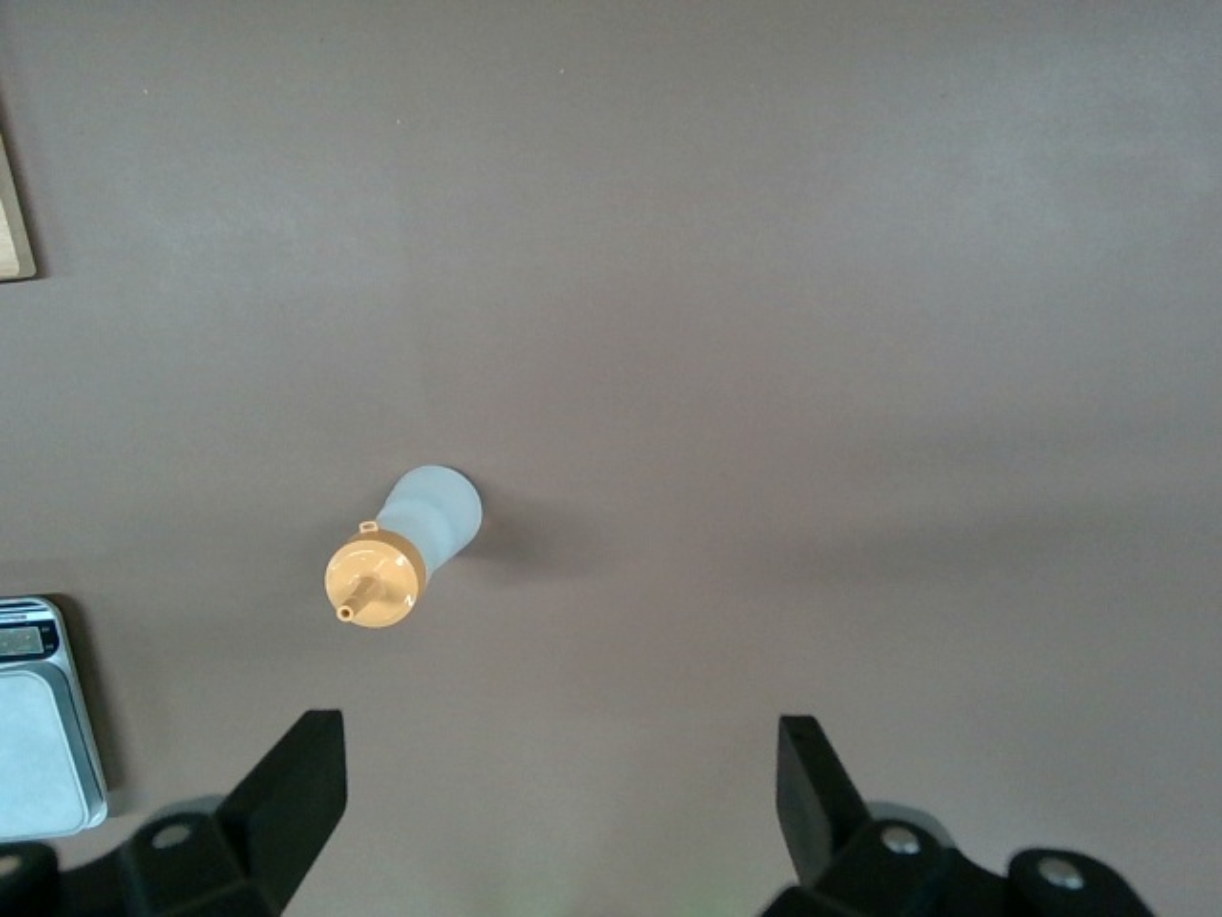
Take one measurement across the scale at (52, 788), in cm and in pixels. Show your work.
True size ≈ 19.1 cm
Opposite edges: (53, 606), (53, 835)
Apparent size = 835 - 606 = 229 px
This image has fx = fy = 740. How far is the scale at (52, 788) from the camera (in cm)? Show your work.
Depth = focal length · true size / apparent size = 740 · 19.1 / 229 = 61.7 cm
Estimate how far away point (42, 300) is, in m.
0.541
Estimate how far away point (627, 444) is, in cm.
55.6
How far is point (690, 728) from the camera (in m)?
0.607
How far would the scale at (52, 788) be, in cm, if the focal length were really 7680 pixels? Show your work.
Depth = focal length · true size / apparent size = 7680 · 19.1 / 229 = 640.6 cm
